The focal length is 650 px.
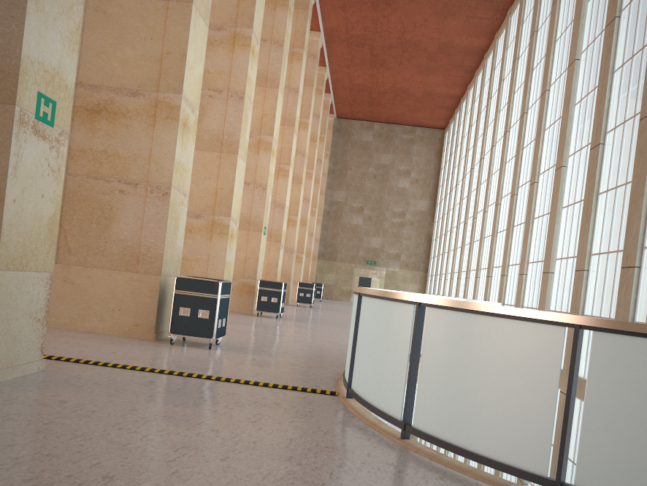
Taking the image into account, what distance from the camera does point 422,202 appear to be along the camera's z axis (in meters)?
61.8

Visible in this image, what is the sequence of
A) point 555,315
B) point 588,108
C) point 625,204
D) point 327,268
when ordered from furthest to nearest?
point 327,268 > point 588,108 > point 625,204 > point 555,315

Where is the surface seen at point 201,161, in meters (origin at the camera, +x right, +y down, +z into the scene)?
(-4.00, -2.65, 21.60)

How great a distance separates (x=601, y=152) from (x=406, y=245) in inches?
1723

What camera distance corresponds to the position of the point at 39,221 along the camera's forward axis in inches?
357

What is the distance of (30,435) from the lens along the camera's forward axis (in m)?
6.12

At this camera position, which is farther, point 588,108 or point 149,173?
point 588,108

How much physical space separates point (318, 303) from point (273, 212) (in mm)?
15463

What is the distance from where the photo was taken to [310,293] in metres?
39.9

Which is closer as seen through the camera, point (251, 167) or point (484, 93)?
point (251, 167)

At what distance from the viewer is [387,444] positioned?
737 centimetres

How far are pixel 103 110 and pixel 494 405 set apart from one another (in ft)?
38.9

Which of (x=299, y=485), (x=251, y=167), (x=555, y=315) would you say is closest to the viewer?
(x=299, y=485)

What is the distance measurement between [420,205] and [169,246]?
48.5 meters

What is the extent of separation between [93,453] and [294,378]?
595 centimetres

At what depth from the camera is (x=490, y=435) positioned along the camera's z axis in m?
6.47

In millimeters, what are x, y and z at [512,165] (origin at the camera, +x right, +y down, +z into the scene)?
(8667, -3536, 29848)

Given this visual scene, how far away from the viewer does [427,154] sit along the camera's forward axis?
6201cm

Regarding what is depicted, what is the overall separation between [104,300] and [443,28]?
30.4 metres

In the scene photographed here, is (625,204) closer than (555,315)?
No

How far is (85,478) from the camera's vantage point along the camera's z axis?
5.12m

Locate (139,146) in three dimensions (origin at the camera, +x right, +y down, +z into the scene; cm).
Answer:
(-419, -218, 1495)

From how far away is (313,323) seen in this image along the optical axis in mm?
26432
